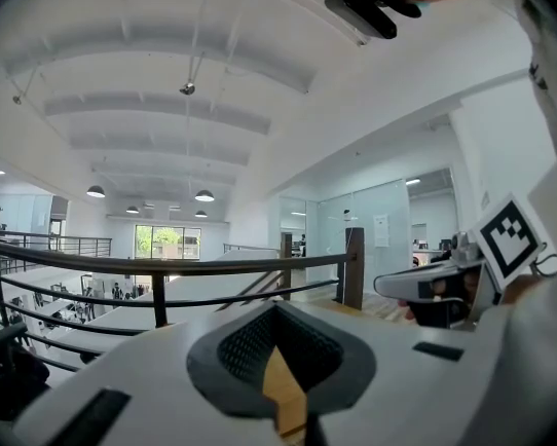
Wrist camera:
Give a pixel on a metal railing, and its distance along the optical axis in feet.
x=150, y=265, 2.1 feet
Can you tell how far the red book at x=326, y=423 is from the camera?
Can't see any red book
